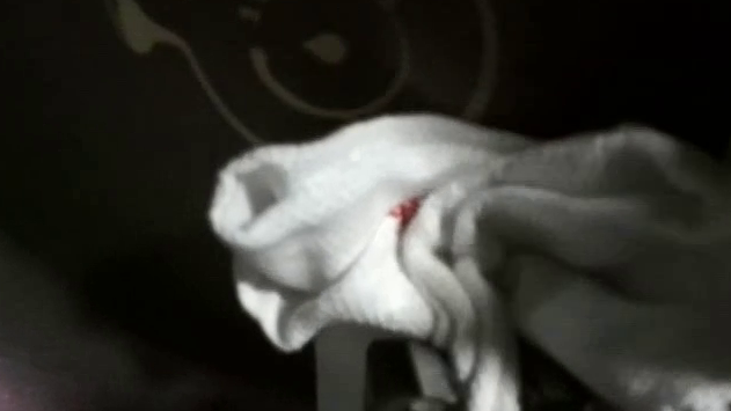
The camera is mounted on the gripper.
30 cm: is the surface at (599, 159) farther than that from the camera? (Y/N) N
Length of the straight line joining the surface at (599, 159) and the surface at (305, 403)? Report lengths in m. About 0.103 m, straight-line.
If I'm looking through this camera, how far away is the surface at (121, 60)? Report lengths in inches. 6.9 in.
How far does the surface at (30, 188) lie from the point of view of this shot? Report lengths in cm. About 20.6 cm from the camera.
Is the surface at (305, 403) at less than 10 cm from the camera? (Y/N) N
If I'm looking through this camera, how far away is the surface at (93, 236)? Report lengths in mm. The surface at (93, 236) sits about 212 mm away.
